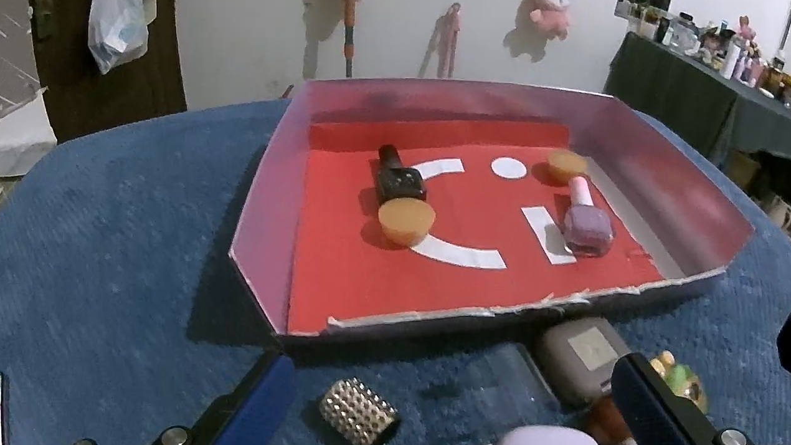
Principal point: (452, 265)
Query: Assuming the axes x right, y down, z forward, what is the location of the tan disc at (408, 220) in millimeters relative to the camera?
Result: -28, -17, 251
